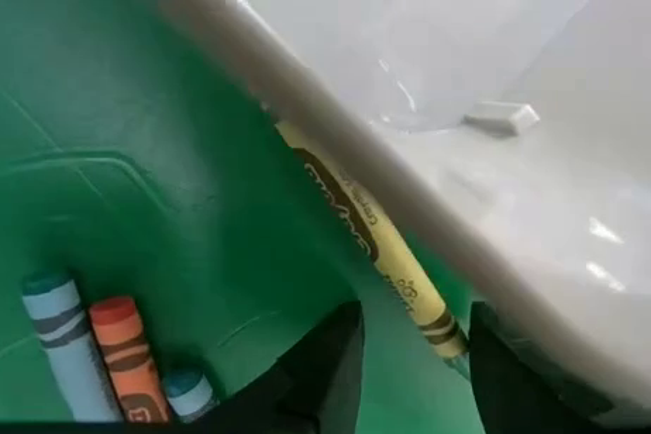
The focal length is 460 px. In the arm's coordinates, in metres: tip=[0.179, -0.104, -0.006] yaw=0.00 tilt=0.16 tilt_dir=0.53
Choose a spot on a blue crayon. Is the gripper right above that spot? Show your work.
Blue crayon: pixel (52, 303)
Where the gripper would land: (425, 327)
Offset right in the picture ~ -0.078 m
Offset up in the picture ~ 0.013 m
Picture right, in the arm's axes = (cos(yaw), sin(yaw)) = (cos(0.00), sin(0.00)) = (1.000, 0.000)
Picture up, in the arm's axes = (-sin(yaw), cos(yaw)) = (0.000, 1.000)
Move = offset right * picture right + offset up * picture up = -0.078 * (1.000, 0.000) + 0.013 * (0.000, 1.000) = (-0.078, 0.013) m
New position = tip + move = (0.179, -0.104) + (-0.078, 0.013) = (0.101, -0.091) m
Length of the move = sqrt((-0.078)**2 + 0.013**2) = 0.079 m
Lined up (within 0.02 m)? 0.079 >= 0.02, so no
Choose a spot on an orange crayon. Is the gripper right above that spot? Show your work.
Orange crayon: pixel (112, 312)
Where the gripper would land: (425, 327)
Offset right in the picture ~ -0.068 m
Offset up in the picture ~ 0.009 m
Picture right, in the arm's axes = (cos(yaw), sin(yaw)) = (cos(0.00), sin(0.00)) = (1.000, 0.000)
Picture up, in the arm's axes = (-sin(yaw), cos(yaw)) = (0.000, 1.000)
Move = offset right * picture right + offset up * picture up = -0.068 * (1.000, 0.000) + 0.009 * (0.000, 1.000) = (-0.068, 0.009) m
New position = tip + move = (0.179, -0.104) + (-0.068, 0.009) = (0.111, -0.095) m
Length of the move = sqrt((-0.068)**2 + 0.009**2) = 0.069 m
Lined up (within 0.02 m)? 0.069 >= 0.02, so no
